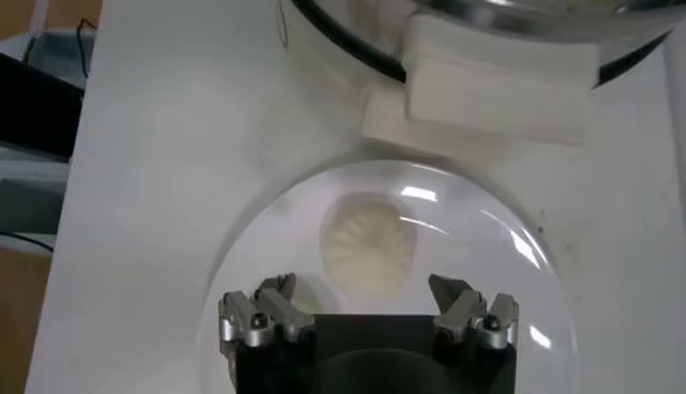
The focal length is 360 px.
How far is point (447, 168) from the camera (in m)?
0.341
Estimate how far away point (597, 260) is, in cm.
33.5
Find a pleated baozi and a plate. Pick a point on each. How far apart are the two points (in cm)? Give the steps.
Pleated baozi: pixel (370, 246), depth ~ 32.2 cm
Plate: pixel (487, 268), depth ~ 32.2 cm
Difference in the image plane ~ 10.8 cm
Depth difference = 32.2 - 32.2 = 0.0 cm
Distance = sqrt(difference in the image plane**2 + depth difference**2) = sqrt(10.8**2 + 0.0**2) = 10.8 cm
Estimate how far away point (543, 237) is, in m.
0.336
